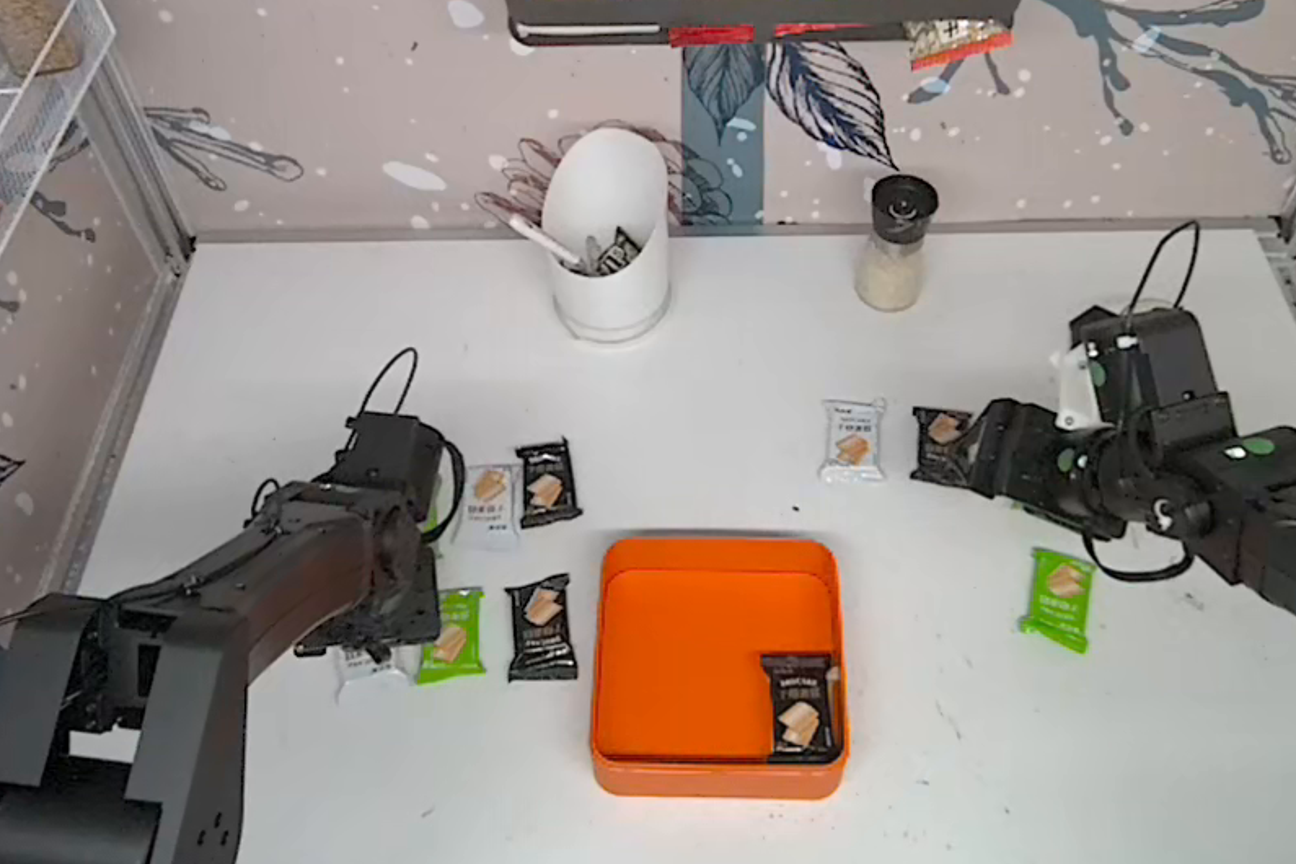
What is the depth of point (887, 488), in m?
1.026
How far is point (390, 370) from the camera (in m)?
0.827
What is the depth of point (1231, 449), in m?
0.631
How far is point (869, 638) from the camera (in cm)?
94.7
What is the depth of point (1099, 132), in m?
1.210
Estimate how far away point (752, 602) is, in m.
0.968
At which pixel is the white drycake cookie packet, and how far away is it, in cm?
(856, 426), 105.5 cm
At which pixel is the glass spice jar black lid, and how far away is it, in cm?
(892, 269), 113.4 cm
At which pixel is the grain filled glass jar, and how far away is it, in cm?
(38, 36), 86.3 cm
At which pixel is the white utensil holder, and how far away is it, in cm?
(607, 193), 108.6 cm
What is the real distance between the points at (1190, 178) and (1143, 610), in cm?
49.2
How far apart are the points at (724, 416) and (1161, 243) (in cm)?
48.1
